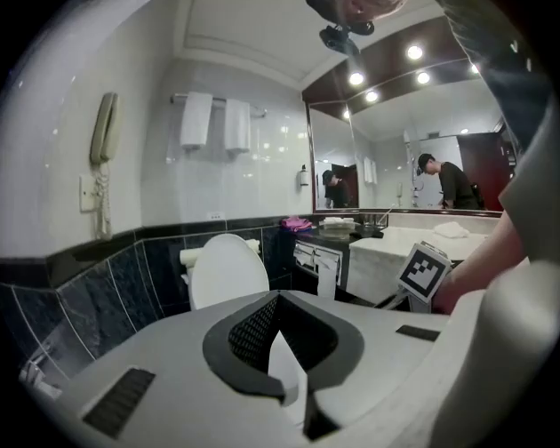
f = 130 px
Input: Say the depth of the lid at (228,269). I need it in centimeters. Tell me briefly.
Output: The lid at (228,269) has a depth from the camera of 56.4 cm.
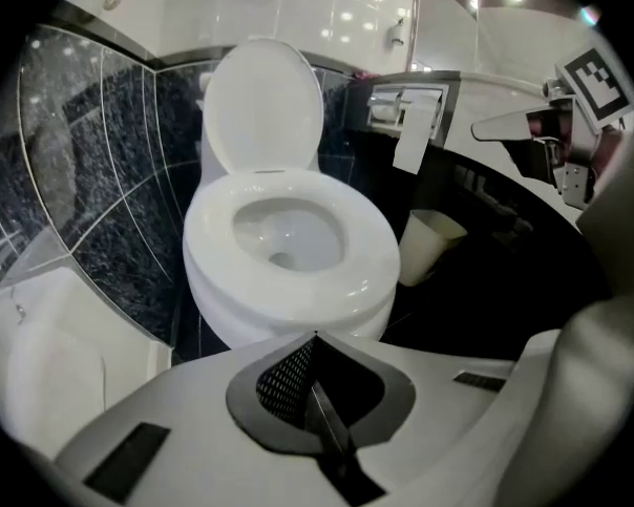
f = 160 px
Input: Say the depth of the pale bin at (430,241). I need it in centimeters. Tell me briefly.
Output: The pale bin at (430,241) has a depth from the camera of 51.6 cm.
